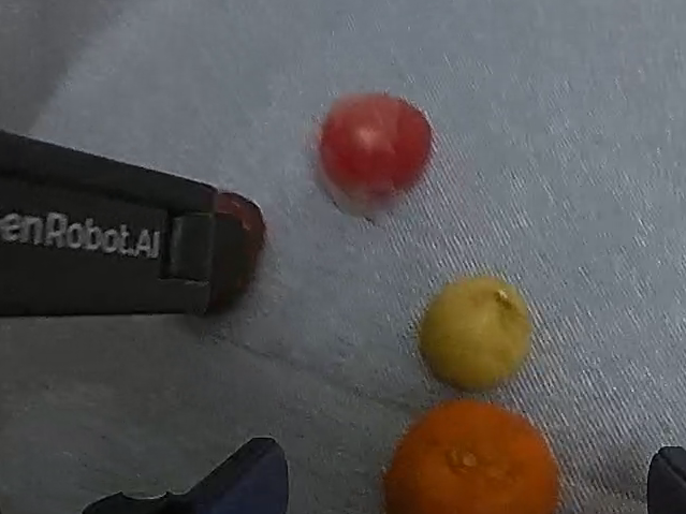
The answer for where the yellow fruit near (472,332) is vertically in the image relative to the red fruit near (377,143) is down.
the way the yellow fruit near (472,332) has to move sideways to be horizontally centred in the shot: left.
